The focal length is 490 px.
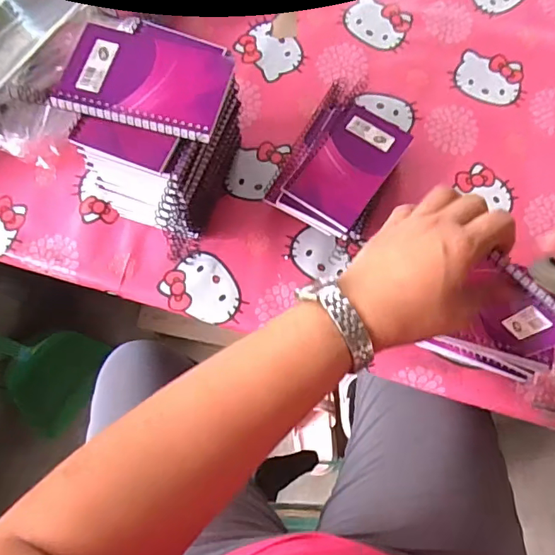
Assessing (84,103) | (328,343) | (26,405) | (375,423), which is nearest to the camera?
(328,343)

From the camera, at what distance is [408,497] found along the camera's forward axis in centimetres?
49.9

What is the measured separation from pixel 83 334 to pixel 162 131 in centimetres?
98.9

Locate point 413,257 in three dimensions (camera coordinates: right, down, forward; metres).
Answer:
(0.084, -0.012, 0.303)

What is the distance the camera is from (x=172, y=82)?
0.400 metres

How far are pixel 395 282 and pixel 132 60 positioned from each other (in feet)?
0.942

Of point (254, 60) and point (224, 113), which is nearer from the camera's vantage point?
point (224, 113)

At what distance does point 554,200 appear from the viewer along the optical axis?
54.2 centimetres

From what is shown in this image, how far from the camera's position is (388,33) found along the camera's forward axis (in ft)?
1.996

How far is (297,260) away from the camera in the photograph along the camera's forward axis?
0.516 meters

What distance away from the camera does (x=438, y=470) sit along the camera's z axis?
0.503m

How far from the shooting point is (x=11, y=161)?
54.9cm

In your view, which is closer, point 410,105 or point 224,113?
point 224,113

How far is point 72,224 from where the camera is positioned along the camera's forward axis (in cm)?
52.5

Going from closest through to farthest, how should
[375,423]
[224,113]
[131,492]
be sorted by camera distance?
1. [131,492]
2. [224,113]
3. [375,423]

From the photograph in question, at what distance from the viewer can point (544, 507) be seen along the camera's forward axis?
1072 millimetres

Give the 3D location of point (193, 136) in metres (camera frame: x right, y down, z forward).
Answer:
(-0.066, -0.111, 0.387)

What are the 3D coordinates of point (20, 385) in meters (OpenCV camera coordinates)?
(-0.590, 0.248, 1.126)

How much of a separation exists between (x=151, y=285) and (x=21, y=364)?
78.2 centimetres

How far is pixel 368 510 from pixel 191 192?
0.360 metres

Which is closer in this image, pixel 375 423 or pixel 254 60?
pixel 375 423

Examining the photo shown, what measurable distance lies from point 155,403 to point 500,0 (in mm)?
658

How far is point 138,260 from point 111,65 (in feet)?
0.632
